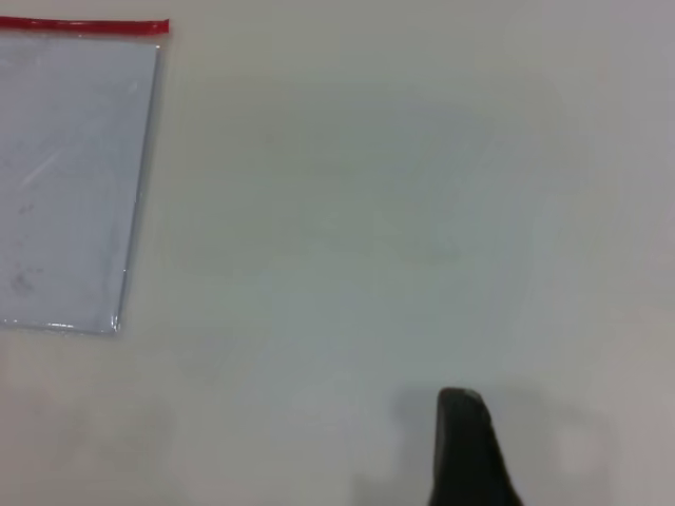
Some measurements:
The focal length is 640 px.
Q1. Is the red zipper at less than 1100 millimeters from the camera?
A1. Yes.

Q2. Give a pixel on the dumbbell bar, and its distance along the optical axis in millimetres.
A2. I can't spot any dumbbell bar.

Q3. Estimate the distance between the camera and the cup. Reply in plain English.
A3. I can't find the cup in this picture.

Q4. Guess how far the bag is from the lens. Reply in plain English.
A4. The z-distance from the camera to the bag is 465 millimeters.

